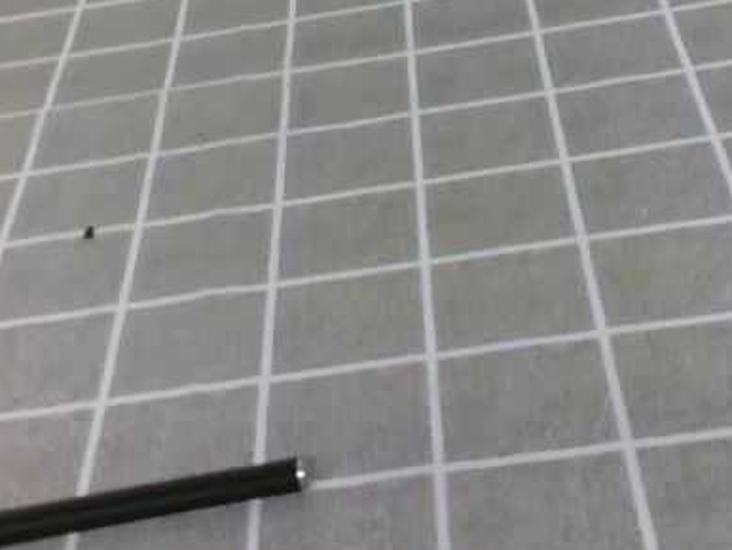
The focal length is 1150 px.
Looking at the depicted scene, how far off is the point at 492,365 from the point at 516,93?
0.155 meters

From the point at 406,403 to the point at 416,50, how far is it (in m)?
0.209

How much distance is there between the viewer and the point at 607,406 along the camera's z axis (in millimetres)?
358

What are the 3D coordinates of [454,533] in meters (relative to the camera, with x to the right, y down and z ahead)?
(0.025, 0.074, 0.330)

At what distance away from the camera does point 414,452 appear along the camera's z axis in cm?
35.3

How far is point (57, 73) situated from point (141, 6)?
62 mm

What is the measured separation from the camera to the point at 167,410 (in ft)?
1.216

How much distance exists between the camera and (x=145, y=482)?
1.148 feet

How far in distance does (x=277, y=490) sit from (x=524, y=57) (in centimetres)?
24.6

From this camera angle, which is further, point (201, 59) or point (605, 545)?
point (201, 59)

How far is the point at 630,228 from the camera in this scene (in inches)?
16.46

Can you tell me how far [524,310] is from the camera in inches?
15.54

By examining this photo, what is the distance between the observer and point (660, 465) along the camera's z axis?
1.111 ft

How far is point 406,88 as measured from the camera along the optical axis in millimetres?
501

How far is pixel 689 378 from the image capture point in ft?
1.190

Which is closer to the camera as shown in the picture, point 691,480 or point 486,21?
point 691,480

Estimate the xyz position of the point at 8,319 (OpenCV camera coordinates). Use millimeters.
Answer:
(-125, 16, 409)

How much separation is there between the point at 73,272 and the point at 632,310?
0.661 feet

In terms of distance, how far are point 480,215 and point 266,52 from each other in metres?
0.158

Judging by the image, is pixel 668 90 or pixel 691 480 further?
pixel 668 90

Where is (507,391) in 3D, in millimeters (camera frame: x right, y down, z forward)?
(45, 37, 368)
